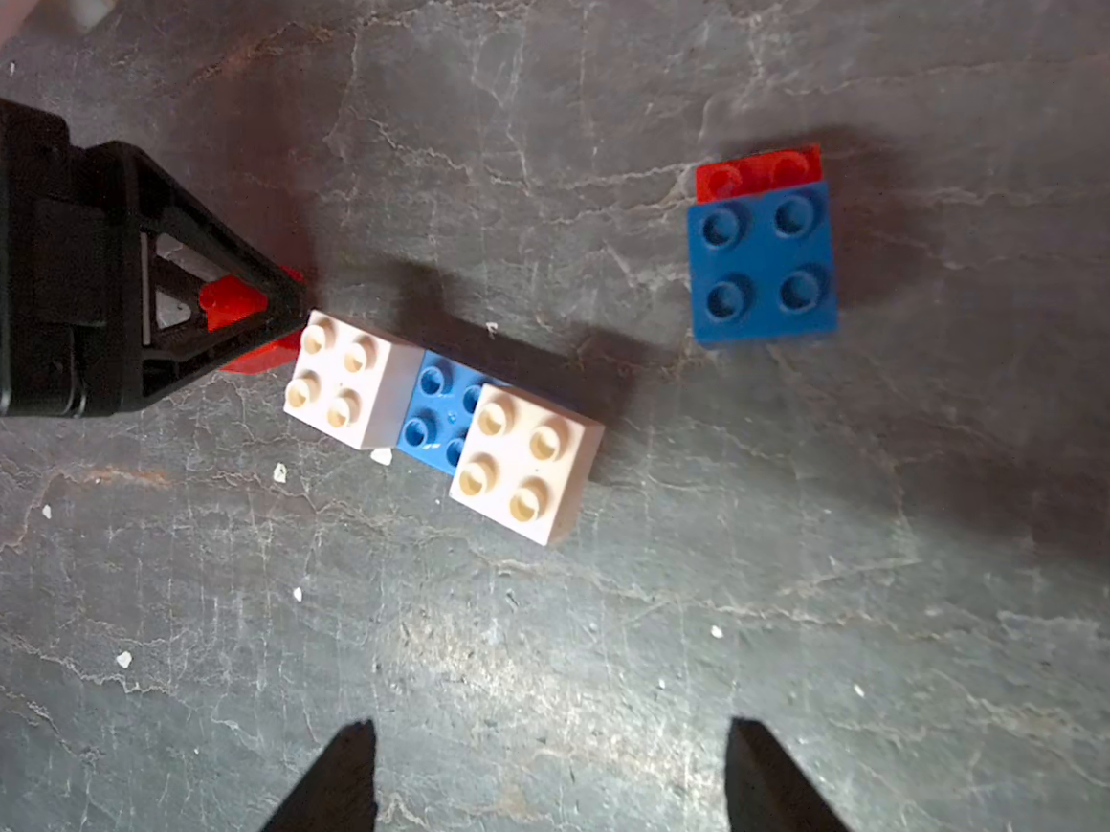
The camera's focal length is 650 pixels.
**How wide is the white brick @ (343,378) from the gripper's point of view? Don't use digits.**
four centimetres

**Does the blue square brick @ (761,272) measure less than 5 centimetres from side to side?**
yep

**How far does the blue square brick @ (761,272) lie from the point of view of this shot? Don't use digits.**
fifteen centimetres

